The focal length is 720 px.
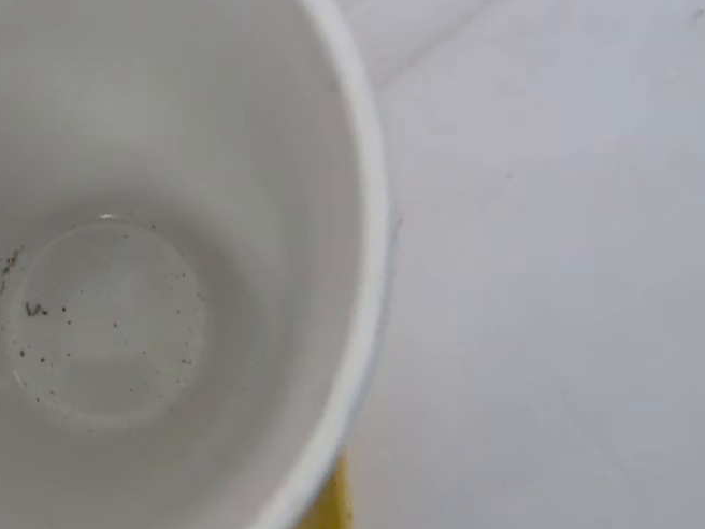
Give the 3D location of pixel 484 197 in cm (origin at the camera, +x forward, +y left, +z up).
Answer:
(18.8, -2.7, 1.3)

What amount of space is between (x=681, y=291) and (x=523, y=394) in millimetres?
38

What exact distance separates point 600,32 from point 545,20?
0.01 meters

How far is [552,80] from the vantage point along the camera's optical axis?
19.5 centimetres

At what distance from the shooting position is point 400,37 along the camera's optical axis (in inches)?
7.49

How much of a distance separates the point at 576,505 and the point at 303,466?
13.0 centimetres

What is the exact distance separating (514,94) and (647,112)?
0.091 feet

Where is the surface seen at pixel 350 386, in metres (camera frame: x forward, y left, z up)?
(0.068, 0.000, -0.010)

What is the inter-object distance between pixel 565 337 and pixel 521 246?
0.069 ft

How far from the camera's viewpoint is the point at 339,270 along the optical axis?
0.257ft

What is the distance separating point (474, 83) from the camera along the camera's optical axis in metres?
0.19

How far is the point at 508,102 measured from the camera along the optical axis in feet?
0.63

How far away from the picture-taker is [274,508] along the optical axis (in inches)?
2.56

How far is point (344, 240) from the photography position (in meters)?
0.08

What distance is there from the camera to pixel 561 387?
184 millimetres

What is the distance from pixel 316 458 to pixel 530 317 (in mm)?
126

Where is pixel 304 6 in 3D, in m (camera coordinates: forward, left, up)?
(0.073, 0.005, 0.022)

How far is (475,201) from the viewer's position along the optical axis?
187mm
